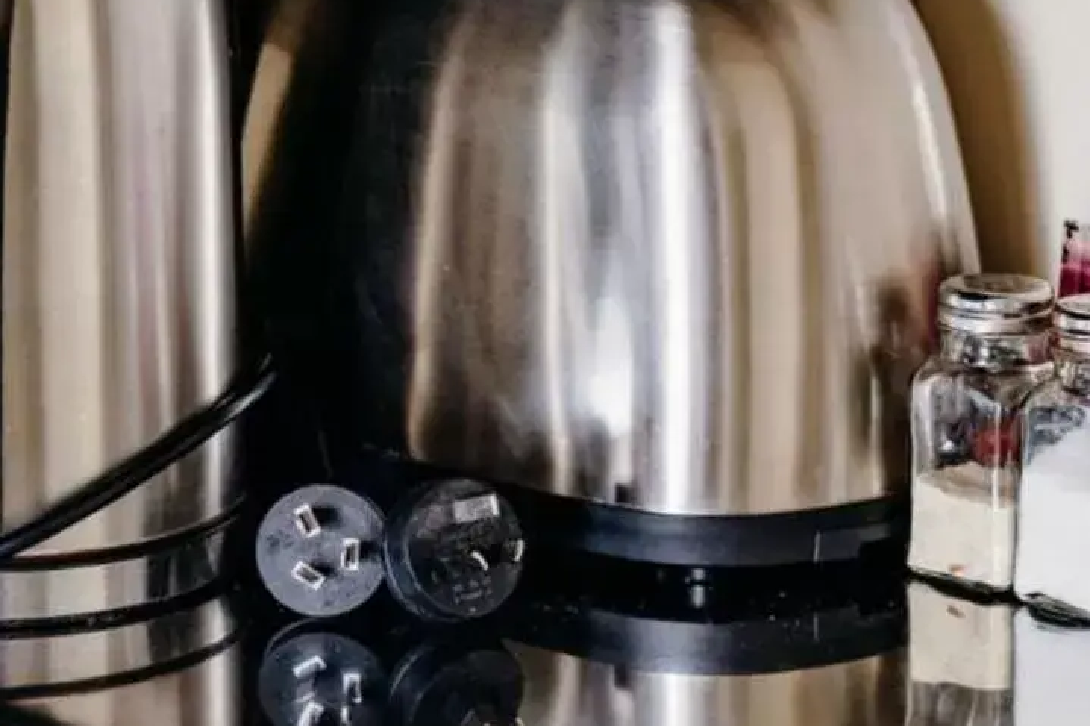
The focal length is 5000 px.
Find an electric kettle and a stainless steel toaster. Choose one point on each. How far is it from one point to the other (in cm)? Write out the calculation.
Electric kettle: at (6, 194), depth ≈ 136.5 cm
Stainless steel toaster: at (610, 215), depth ≈ 143.3 cm
Gap across the image ≈ 16.4 cm
Depth gap = 143.3 - 136.5 = 6.8 cm
Distance = √(gap across the image² + depth gap²) = √(16.4² + 6.8²) = 17.8 cm
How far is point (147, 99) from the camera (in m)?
1.387
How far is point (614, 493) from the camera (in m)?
1.457
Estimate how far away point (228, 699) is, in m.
1.394
